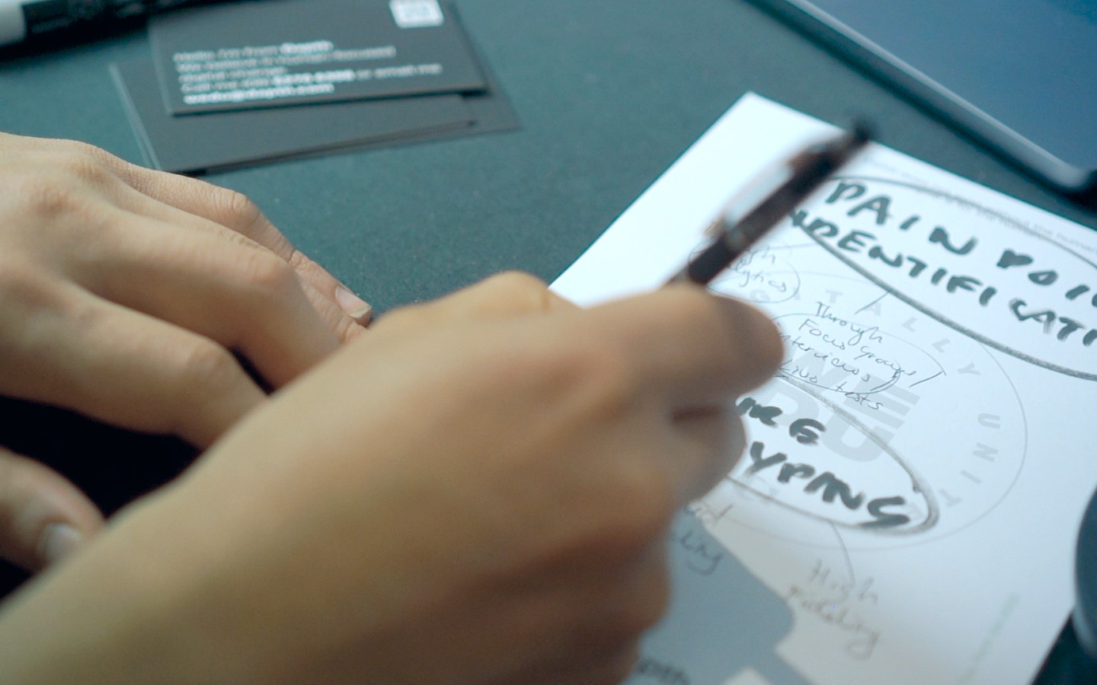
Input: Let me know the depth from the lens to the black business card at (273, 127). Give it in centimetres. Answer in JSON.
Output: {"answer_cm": 29.6}
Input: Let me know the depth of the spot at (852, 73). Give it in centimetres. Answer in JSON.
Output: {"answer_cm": 32.6}
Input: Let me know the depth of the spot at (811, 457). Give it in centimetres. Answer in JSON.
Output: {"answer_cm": 22.5}
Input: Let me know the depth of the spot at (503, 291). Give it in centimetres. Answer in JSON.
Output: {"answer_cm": 18.6}
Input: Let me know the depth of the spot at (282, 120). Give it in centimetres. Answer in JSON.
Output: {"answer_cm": 29.8}
